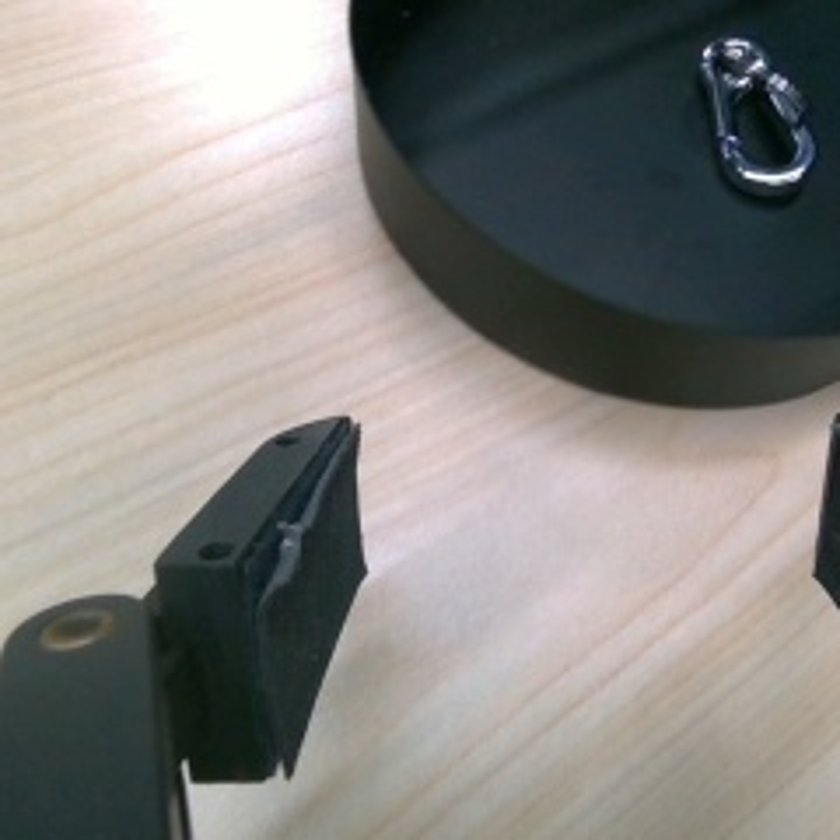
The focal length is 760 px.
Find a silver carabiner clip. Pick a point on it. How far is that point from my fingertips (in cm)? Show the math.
Where the fingertips would meet: at (583, 470), depth ≈ 11.4 cm
Silver carabiner clip: at (736, 75), depth ≈ 20.2 cm
Ahead = object depth - fingertip depth = 20.2 - 11.4 = 8.8 cm
Right of the fingertips ≈ 4.9 cm
Down from the fingertips ≈ -10.0 cm
Total distance = √(ahead² + right² + down²) = √(8.8² + 4.9² + (-10.0)²) = 14.2 cm
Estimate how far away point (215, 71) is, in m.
0.182
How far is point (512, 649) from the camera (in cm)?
13.6
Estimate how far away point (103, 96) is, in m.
0.174
